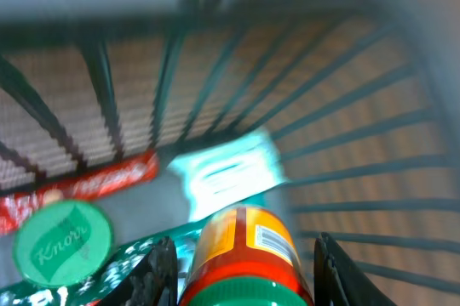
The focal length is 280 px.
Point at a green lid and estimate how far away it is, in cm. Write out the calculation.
Location: (63, 238)
Opposite edges: (44, 207), (80, 280)
Size in pixels = √((80 − 44)² + (280 − 207)²) = 81 px
Actual size ≈ 6.3 cm
Depth = focal length × actual size ÷ size in pixels = 280 × 6.3 ÷ 81 = 21.8 cm
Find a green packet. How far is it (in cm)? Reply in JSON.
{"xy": [94, 290], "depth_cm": 27.1}
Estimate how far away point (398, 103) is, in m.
0.210
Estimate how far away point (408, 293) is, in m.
0.244
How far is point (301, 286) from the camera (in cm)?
7.2
